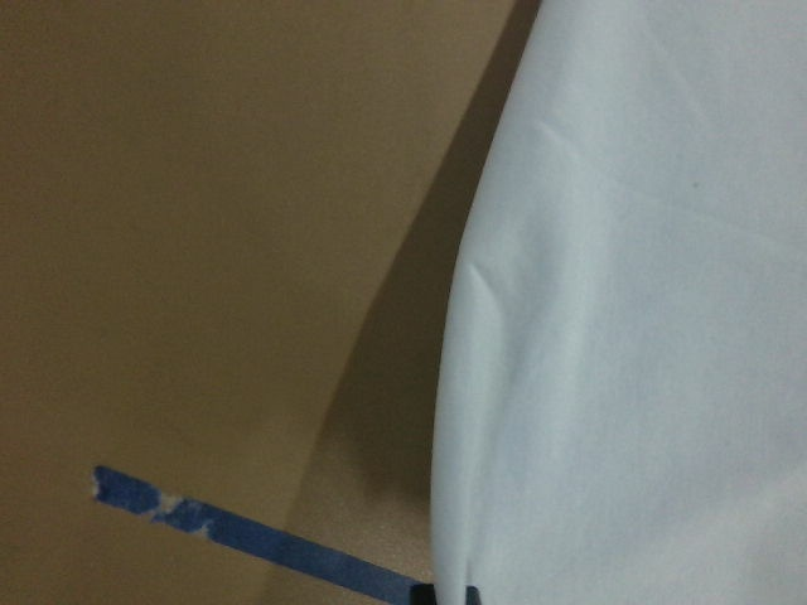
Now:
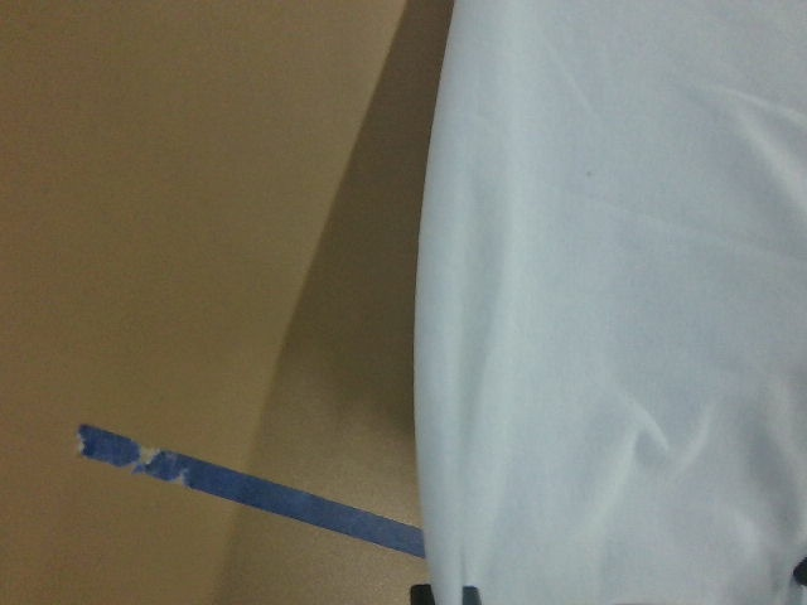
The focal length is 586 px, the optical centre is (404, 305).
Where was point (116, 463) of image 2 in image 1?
[133, 510]
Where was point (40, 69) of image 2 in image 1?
[74, 65]
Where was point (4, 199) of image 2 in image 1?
[25, 210]
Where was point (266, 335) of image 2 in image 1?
[308, 376]
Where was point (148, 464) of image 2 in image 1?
[168, 513]
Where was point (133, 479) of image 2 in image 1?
[151, 528]
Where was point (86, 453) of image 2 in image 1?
[100, 497]
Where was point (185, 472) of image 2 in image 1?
[209, 523]
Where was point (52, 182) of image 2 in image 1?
[80, 193]
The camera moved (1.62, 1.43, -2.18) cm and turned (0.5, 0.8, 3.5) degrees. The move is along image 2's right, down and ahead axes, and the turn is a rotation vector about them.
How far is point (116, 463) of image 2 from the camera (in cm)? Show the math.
Same point in image 1: (133, 510)
Lens distortion: small
With the camera's turn undone = (133, 510) rotated by (-0.5, -0.8, -3.5) degrees = (135, 534)
Parallax in y = 534 - 463 = 71 px
Pixels from centre = 534 - 305 = 229 px
Depth = (focal length × move down - pixels from centre × move ahead) / parallax = (586 × 1.43 - 229 × (-2.18)) / 71 = (837.98 - (-499.22)) / 71 = 1337.2 / 71 = 18.8 cm
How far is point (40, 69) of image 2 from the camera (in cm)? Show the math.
Same point in image 1: (74, 65)
Lens distortion: small
With the camera's turn undone = (74, 65) rotated by (-0.5, -0.8, -3.5) degrees = (50, 90)
Parallax in y = 90 - 69 = 21 px
Pixels from centre = 90 - 305 = -215 px
Depth = (focal length × move down - pixels from centre × move ahead) / parallax = (586 × 1.43 - (-215) × (-2.18)) / 21 = (837.98 - 468.7) / 21 = 369.28 / 21 = 17.6 cm
